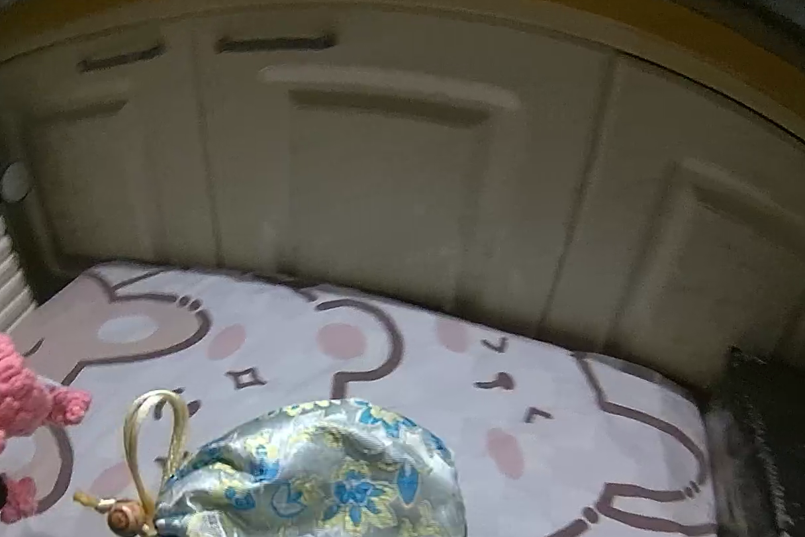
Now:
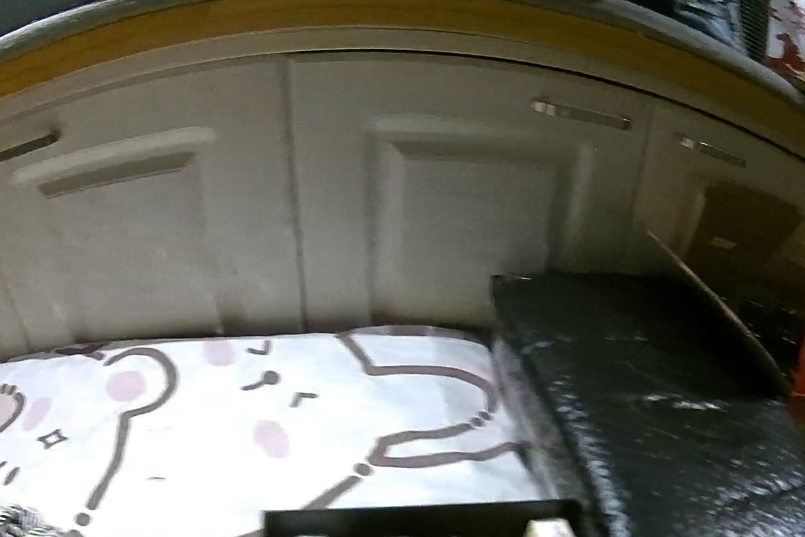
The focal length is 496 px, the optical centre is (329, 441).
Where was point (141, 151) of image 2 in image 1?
[429, 92]
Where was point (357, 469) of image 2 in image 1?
[585, 513]
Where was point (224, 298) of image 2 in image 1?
[468, 277]
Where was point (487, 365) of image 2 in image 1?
[701, 432]
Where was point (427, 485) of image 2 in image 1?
out of view
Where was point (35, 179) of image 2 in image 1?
[288, 83]
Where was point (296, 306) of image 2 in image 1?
[538, 309]
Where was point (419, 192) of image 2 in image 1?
[697, 241]
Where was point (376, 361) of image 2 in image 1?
[608, 396]
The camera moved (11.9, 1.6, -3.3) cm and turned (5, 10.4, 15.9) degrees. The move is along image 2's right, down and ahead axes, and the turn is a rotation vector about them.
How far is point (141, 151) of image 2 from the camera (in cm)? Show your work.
In image 1: (429, 92)
Lens distortion: too large to triangulate
Estimated depth ≈ 37.5 cm
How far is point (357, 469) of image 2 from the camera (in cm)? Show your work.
In image 1: (585, 513)
Lens distortion: too large to triangulate
Estimated depth ≈ 39.2 cm
